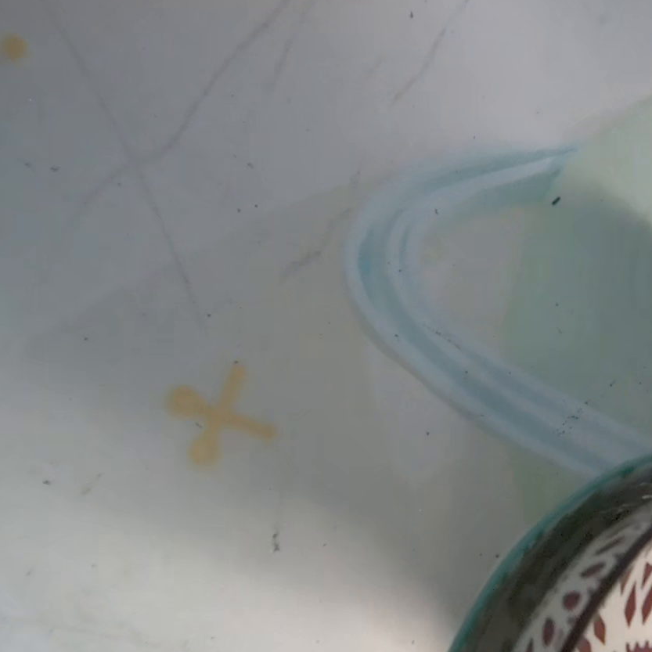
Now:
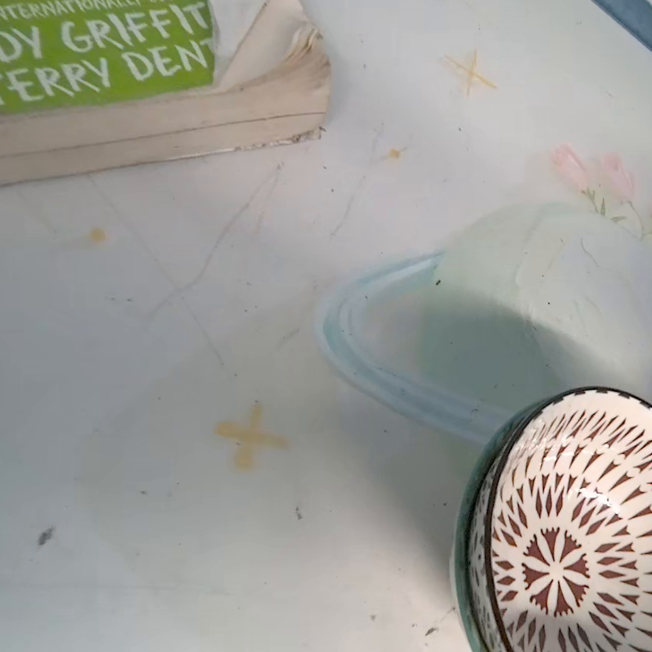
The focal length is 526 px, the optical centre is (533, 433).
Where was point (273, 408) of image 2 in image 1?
[261, 374]
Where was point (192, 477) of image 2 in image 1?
[122, 467]
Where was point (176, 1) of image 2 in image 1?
out of view
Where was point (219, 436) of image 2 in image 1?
[172, 408]
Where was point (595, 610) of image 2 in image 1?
out of view
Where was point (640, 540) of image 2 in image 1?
out of view
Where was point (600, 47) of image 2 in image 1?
out of view
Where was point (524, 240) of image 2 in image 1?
out of view
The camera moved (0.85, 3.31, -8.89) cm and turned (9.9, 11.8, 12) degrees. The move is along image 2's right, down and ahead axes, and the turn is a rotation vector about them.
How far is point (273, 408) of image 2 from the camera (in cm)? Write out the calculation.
Same point in image 1: (261, 374)
Lens distortion: small
Corrected for the turn = (261, 374) rotated by (-9.9, -11.8, -12) degrees = (106, 542)
Parallax in x = 106 - 273 = -167 px
Pixels from centre = 106 - 533 = -427 px
Depth = (focal length * move right - pixels from centre * move ahead) / parallax = (526 * 0.85 - (-427) * (-8.89)) / (-167) = (447.1 - 3796.03) / (-167) = -3348.93 / (-167) = 20.1 cm
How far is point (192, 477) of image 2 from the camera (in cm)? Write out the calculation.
Same point in image 1: (122, 467)
Lens distortion: small
Corrected for the turn = (122, 467) rotated by (-9.9, -11.8, -12) degrees = (-84, 702)
Parallax in x = -84 - 192 = -276 px
Pixels from centre = -84 - 533 = -617 px
Depth = (focal length * move right - pixels from centre * move ahead) / parallax = (526 * 0.85 - (-617) * (-8.89)) / (-276) = (447.1 - 5485.13) / (-276) = -5038.03 / (-276) = 18.3 cm
